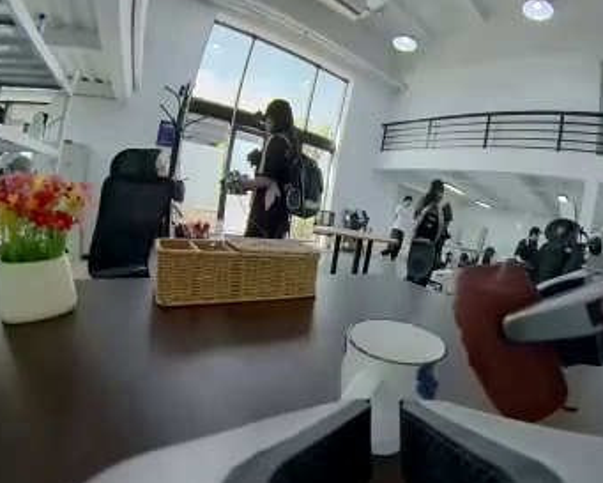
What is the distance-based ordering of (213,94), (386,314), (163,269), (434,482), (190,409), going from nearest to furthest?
(434,482) → (190,409) → (163,269) → (386,314) → (213,94)

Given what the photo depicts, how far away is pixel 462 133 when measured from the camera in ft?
16.59

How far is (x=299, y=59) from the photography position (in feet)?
20.88

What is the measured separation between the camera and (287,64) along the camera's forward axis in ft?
20.75

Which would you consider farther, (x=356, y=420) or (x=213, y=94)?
(x=213, y=94)

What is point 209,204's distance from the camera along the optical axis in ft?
21.28

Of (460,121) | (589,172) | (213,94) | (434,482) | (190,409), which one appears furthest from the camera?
(213,94)

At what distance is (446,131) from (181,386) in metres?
6.80

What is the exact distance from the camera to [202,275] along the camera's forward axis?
478mm

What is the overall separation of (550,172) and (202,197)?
7263 millimetres

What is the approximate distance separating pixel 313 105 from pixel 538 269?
6757 mm

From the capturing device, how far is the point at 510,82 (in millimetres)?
3953

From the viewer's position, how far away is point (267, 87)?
6.33 metres

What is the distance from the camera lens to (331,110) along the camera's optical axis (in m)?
6.88

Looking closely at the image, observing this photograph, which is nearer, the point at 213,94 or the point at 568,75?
the point at 568,75

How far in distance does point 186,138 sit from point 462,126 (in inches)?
243.46

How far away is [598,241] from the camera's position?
0.14 m

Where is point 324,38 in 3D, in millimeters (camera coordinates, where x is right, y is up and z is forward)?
(268, 4980, 5846)

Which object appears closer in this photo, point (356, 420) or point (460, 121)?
point (356, 420)

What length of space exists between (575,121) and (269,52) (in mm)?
6799

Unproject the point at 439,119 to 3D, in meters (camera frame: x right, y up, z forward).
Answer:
(3.129, 3.053, 5.580)

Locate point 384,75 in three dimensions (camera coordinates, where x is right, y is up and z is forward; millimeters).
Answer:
(1986, 4587, 6470)

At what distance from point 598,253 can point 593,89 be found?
5.80 metres
